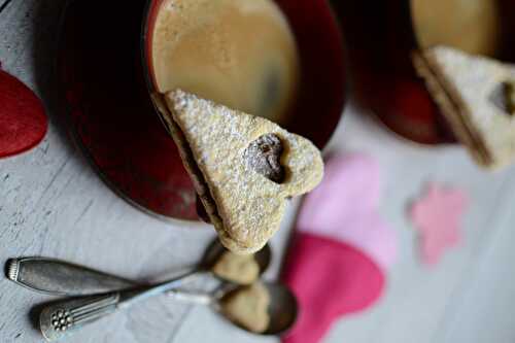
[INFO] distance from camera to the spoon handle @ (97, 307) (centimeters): 30.2
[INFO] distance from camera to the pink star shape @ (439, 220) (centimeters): 40.7
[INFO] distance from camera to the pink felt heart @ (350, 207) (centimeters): 38.4
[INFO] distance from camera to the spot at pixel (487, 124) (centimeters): 34.6
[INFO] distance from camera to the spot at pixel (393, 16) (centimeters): 33.7
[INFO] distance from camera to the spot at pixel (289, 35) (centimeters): 33.7
